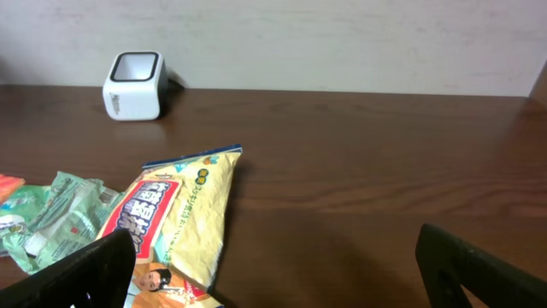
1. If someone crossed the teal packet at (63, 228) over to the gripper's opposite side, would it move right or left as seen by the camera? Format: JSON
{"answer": "right"}
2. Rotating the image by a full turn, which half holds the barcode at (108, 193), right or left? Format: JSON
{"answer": "left"}
